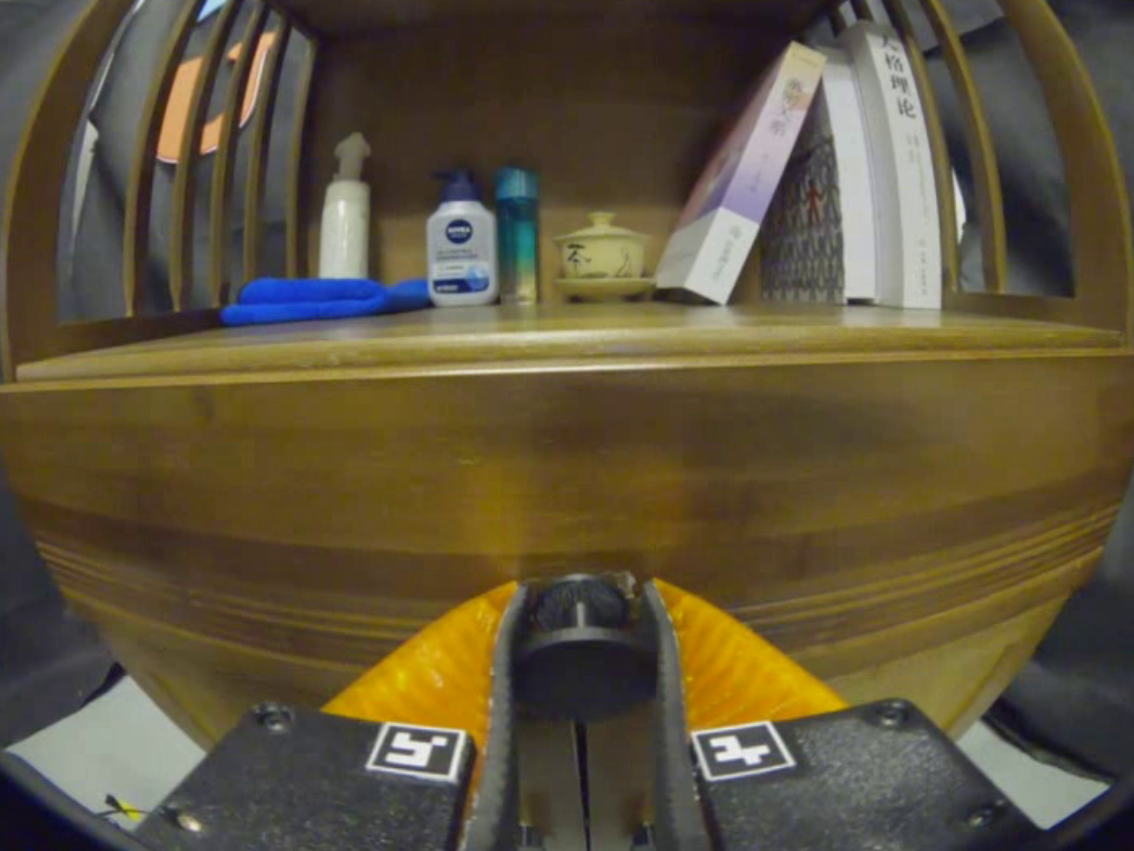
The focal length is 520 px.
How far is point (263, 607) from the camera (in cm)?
13.5
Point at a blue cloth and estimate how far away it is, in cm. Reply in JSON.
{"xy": [279, 299], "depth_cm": 32.8}
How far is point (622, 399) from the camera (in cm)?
12.8
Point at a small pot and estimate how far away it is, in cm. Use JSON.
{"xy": [596, 250], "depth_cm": 39.8}
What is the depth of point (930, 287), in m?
0.303
